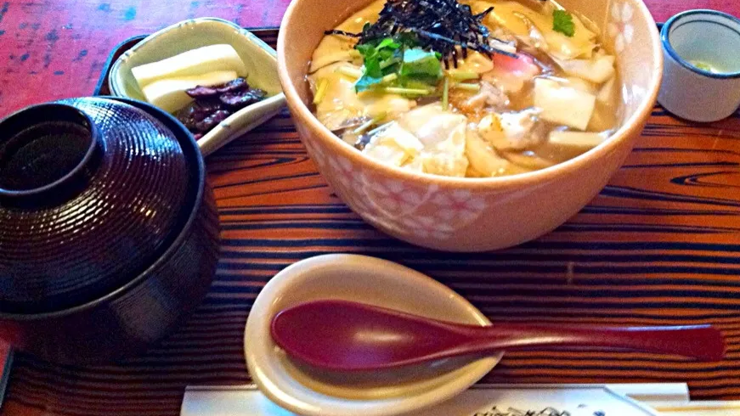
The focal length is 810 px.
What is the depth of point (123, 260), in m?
0.295
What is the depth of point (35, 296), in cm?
29.0
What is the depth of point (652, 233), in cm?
36.1
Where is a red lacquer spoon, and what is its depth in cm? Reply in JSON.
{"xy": [445, 340], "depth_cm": 31.0}
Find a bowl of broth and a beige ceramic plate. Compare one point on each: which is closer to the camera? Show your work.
Bowl of broth: at (469, 81), depth ~ 36.9 cm
Beige ceramic plate: at (358, 385), depth ~ 31.3 cm
Comparison: 31.3 < 36.9
Closer: beige ceramic plate
